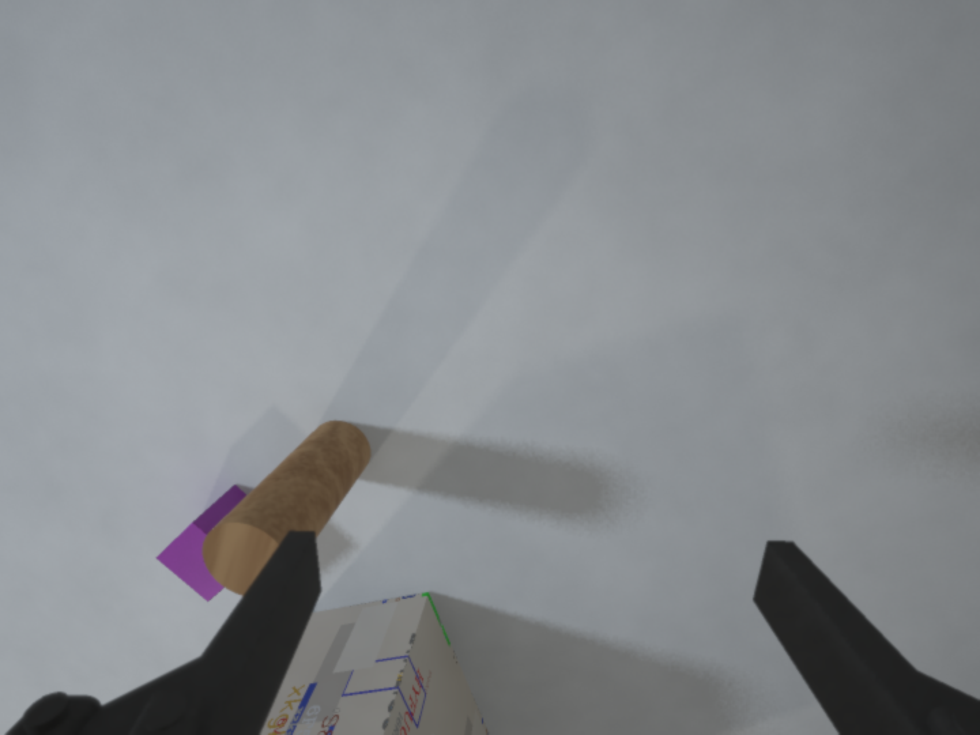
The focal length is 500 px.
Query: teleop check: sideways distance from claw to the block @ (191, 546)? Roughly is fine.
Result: The arm's lateral step to align the jaws with the block @ (191, 546) is 14cm to the left.
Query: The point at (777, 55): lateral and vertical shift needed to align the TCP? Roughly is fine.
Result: Aligning the claw with the point at (777, 55) in the gripper's frame takes 8cm to the right and 12cm up.
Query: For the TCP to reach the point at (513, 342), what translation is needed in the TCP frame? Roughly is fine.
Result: The gripper-frame move from the fingertips to the point at (513, 342) is 0cm to the left, 2cm up and 11cm forward.
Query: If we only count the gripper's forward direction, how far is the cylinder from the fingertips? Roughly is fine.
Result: The gripper's remaining advance to be level with the cylinder is 6cm.
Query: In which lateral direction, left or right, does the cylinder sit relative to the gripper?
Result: Relative to the end effector, the cylinder falls on the left.
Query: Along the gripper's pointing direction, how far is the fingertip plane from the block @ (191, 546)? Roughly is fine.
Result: Along where the gripper points, the separation between its tips and the block @ (191, 546) is 9cm.
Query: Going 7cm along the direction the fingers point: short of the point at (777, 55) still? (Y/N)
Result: Y.
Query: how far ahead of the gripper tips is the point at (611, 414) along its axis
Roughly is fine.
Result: In the gripper's forward direction, the gap from the tips to the point at (611, 414) measures 10cm.
